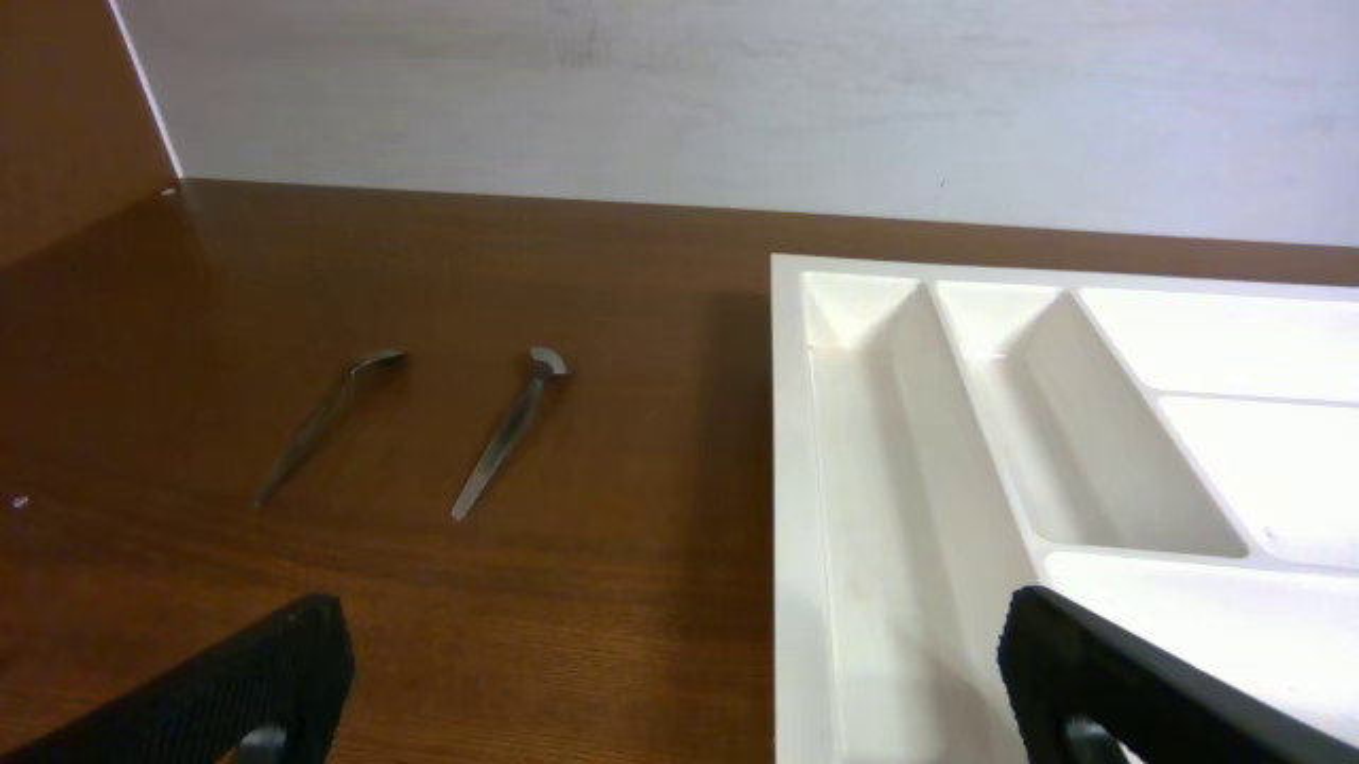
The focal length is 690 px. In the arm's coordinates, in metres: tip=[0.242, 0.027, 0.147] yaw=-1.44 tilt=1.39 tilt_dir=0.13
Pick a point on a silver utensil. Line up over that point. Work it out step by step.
Silver utensil: at (548, 368)
Where the gripper would land: below the picture
Gap right in the picture ≈ -0.076 m
Gap up in the picture ≈ 0.280 m
Picture right, in the arm's axes = (cos(yaw), sin(yaw)) = (cos(-1.44), sin(-1.44)) = (0.130, -0.991)
Picture up, in the arm's axes = (-sin(yaw), cos(yaw)) = (0.991, 0.130)
Move = gap right · picture right + gap up · picture up = -0.076 · (0.130, -0.991) + 0.280 · (0.991, 0.130) = (0.268, 0.112) m
Target = tip + move = (0.242, 0.027) + (0.268, 0.112) = (0.510, 0.139) m
Distance to move = √(0.268² + 0.112²) = 0.290 m
Lined up to begin with (within 0.02 m)? 0.290 ≥ 0.02, so no
